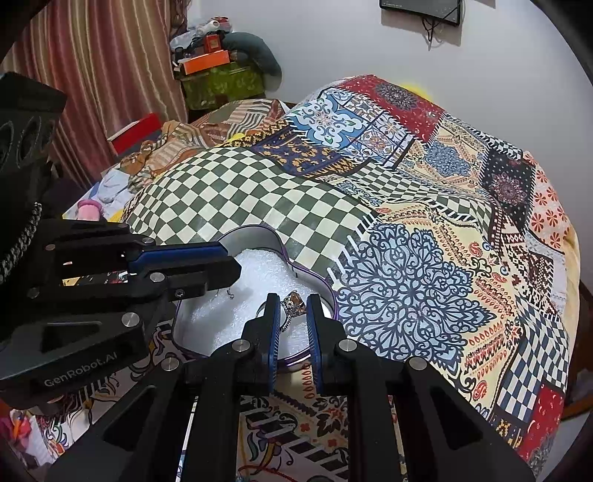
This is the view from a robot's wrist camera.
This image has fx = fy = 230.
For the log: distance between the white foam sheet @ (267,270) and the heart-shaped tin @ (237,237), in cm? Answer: About 3.3cm
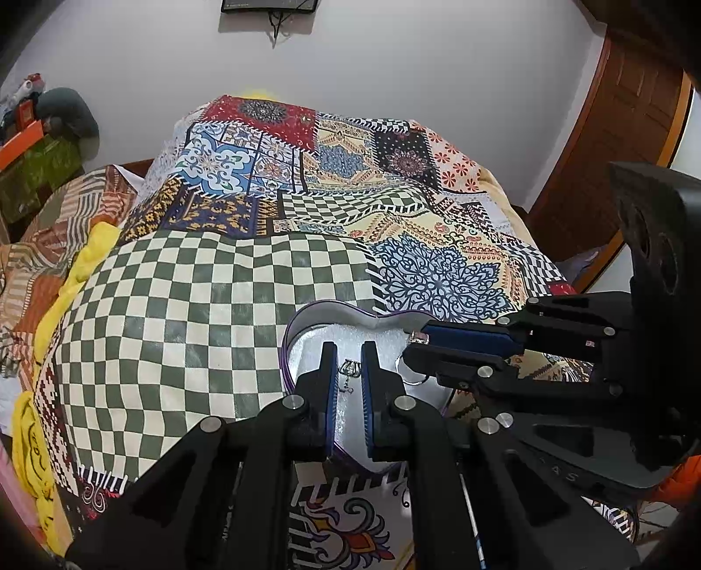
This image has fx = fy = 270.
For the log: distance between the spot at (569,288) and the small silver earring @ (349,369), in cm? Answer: About 37.3cm
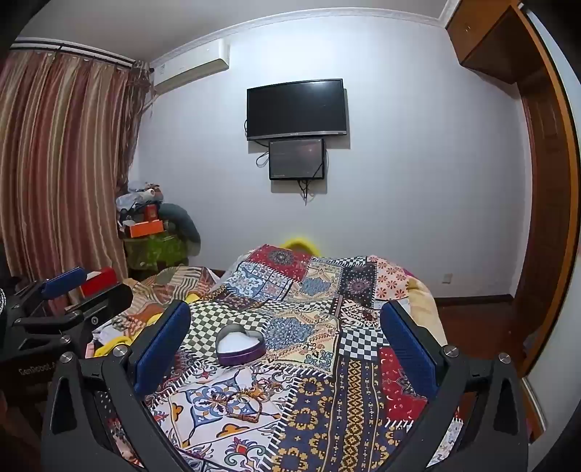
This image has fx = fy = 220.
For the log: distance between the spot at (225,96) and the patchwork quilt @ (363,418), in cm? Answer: About 206.5cm
